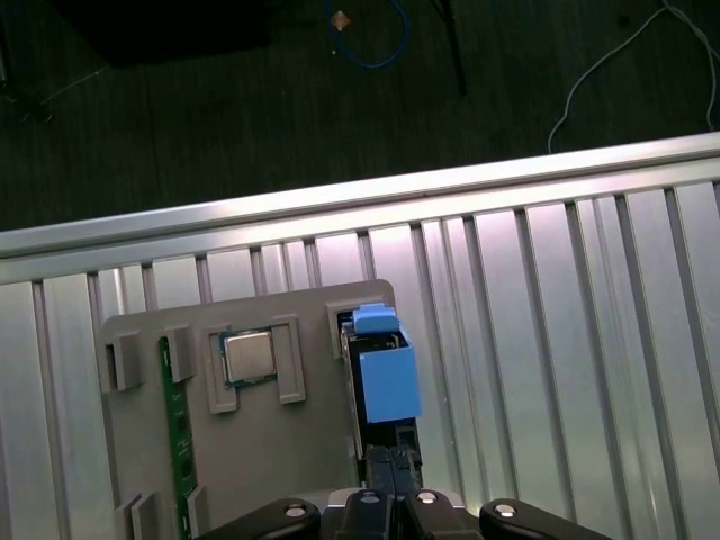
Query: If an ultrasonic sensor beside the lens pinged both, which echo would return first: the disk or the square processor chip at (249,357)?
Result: The disk
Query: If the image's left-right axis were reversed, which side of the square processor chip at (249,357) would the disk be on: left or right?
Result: Left
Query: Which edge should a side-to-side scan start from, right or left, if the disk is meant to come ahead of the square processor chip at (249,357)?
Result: Right
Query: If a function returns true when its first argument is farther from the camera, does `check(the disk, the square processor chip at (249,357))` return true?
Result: No
